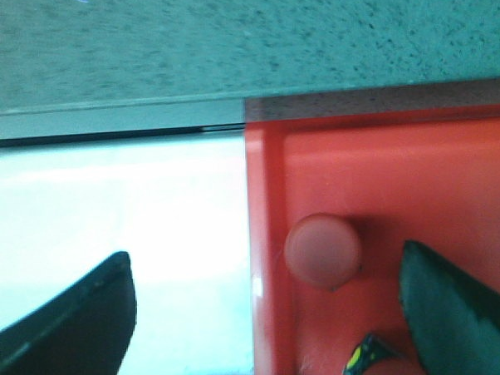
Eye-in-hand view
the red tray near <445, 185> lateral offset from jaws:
Right: 11.3 cm.
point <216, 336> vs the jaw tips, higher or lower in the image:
Lower.
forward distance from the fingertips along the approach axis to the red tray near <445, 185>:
14.7 cm.
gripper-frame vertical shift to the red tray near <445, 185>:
Down: 3.3 cm.
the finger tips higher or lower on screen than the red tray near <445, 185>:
Lower.
